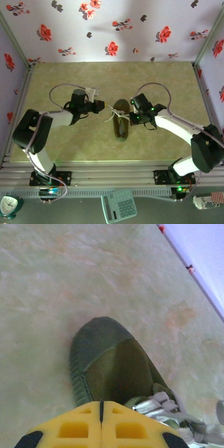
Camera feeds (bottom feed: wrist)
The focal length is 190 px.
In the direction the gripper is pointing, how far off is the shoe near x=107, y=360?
Around 84 millimetres.
